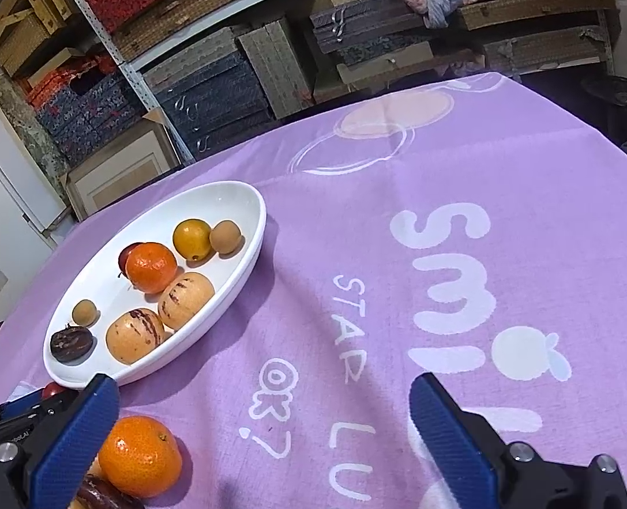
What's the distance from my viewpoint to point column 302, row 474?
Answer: Around 14.6 centimeters.
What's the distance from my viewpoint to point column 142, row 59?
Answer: Around 110.1 centimeters.
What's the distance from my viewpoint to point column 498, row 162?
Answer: Around 27.1 centimeters.
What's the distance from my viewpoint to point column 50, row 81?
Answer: Around 117.6 centimeters.
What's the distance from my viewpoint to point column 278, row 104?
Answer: Around 126.4 centimeters.
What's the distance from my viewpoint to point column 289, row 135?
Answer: Around 51.1 centimeters.
